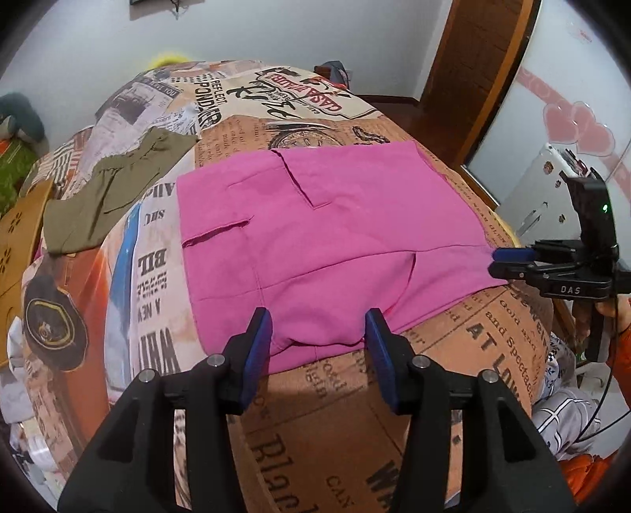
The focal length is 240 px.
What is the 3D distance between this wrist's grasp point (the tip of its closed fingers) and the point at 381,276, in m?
0.045

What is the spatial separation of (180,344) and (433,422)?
0.448 ft

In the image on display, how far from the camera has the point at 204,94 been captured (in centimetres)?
45.6

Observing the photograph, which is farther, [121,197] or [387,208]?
[121,197]

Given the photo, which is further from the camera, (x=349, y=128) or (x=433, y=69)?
(x=433, y=69)

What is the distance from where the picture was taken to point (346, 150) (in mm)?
293

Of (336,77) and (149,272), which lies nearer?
(149,272)

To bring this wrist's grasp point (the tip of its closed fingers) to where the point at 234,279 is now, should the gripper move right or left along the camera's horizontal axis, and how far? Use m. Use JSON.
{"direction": "left", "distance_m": 0.048}

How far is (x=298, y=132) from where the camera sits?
0.322 m

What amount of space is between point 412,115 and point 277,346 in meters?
2.298

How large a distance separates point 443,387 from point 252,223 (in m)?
0.146

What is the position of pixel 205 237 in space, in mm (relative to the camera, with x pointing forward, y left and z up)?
(153, 76, 11)

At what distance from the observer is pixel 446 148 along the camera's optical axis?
5.067 feet

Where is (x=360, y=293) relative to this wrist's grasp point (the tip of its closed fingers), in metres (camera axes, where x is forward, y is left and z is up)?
(0.002, -0.025, 0.013)

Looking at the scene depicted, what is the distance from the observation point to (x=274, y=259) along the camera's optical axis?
0.476ft

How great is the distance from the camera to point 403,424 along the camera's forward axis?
0.087 metres

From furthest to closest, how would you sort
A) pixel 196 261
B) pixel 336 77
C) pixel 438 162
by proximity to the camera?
pixel 336 77
pixel 438 162
pixel 196 261

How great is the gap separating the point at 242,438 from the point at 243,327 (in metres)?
0.059

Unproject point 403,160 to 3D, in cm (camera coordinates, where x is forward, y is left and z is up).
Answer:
(32.2, -12.8, 13.9)

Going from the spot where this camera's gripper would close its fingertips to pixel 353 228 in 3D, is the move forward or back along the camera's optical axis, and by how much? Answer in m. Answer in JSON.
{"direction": "forward", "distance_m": 0.039}

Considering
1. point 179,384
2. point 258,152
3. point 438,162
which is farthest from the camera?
point 438,162

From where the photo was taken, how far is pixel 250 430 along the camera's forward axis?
0.296 feet

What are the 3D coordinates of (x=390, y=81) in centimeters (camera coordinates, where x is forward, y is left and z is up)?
(169.9, -66.4, 155.7)

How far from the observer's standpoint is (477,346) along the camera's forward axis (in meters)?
0.113

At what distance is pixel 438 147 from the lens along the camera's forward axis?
5.010 ft

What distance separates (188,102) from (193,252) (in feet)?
1.639

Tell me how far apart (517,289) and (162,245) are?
31.8cm
